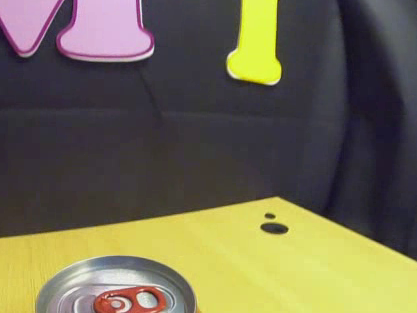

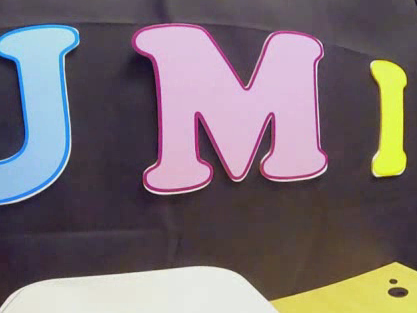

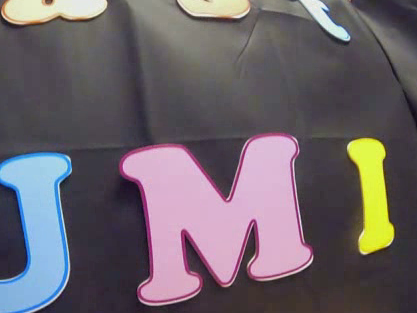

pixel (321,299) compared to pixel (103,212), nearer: Pixel (103,212).
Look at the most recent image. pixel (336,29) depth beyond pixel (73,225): 37.6 centimeters.
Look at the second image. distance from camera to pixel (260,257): 61.0 centimeters.
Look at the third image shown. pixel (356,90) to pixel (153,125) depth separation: 20.1 centimeters.
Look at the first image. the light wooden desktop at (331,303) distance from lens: 38.9 centimeters.
